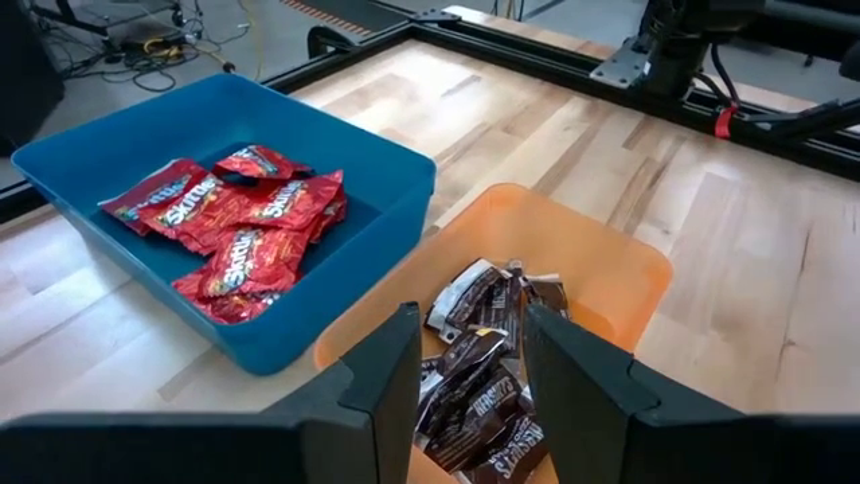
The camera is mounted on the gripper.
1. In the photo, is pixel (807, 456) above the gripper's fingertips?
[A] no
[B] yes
A
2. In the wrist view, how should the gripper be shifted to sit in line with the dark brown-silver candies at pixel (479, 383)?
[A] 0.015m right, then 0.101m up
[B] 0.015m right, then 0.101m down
B
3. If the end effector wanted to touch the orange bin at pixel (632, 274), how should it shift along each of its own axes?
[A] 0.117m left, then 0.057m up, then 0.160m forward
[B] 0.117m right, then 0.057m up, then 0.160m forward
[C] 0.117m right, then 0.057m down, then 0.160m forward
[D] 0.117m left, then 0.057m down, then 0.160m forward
C
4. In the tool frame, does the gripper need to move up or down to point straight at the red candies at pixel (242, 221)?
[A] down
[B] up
A
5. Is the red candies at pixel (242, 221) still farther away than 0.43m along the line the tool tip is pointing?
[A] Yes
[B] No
B
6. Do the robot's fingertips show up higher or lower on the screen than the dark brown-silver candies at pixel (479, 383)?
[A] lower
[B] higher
B
